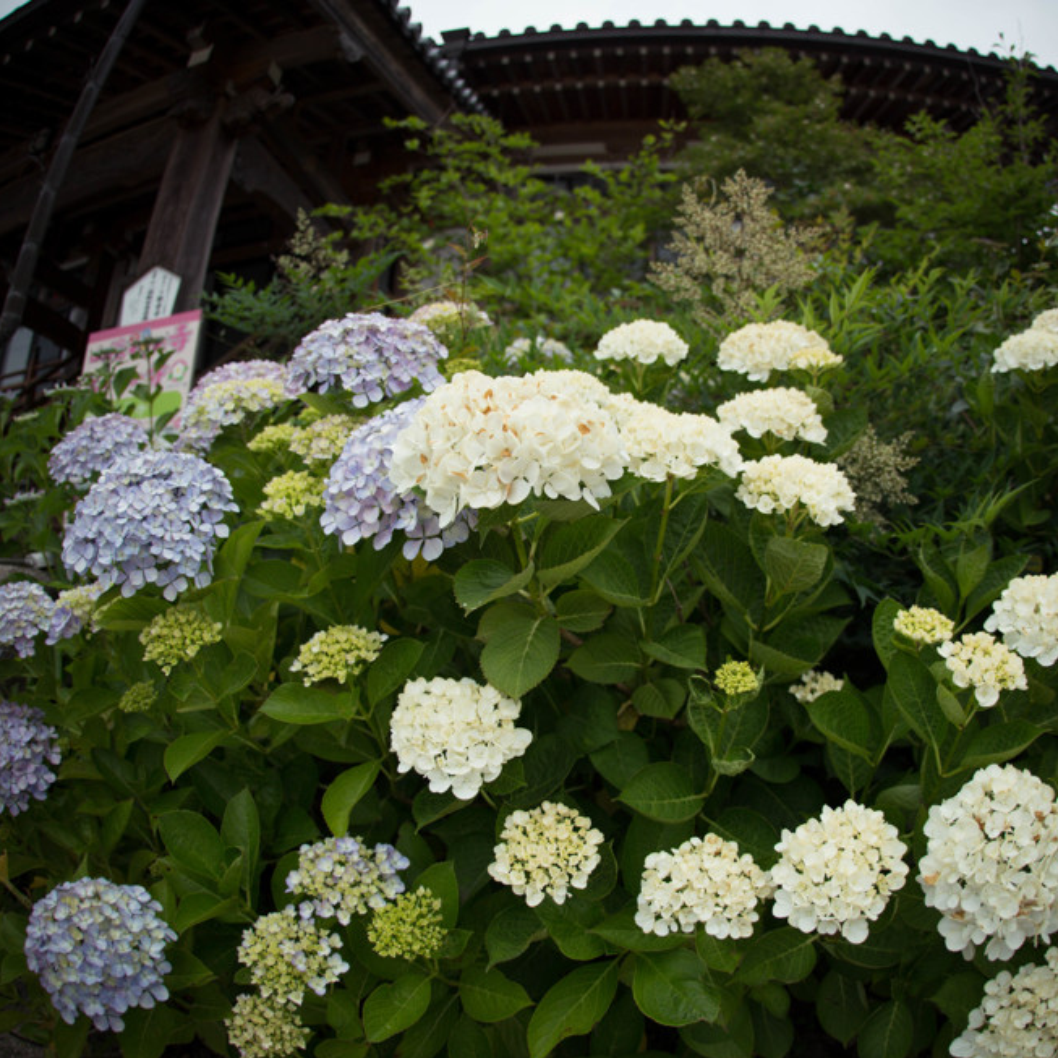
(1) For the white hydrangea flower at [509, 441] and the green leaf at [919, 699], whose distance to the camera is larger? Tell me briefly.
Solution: I'd go with the green leaf.
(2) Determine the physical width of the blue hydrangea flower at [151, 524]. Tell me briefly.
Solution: That'd be about 18.1 centimetres.
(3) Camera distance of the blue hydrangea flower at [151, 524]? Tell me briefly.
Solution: Maybe 91.7 centimetres.
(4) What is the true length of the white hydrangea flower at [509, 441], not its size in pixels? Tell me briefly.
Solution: My estimate is 19.3 centimetres.
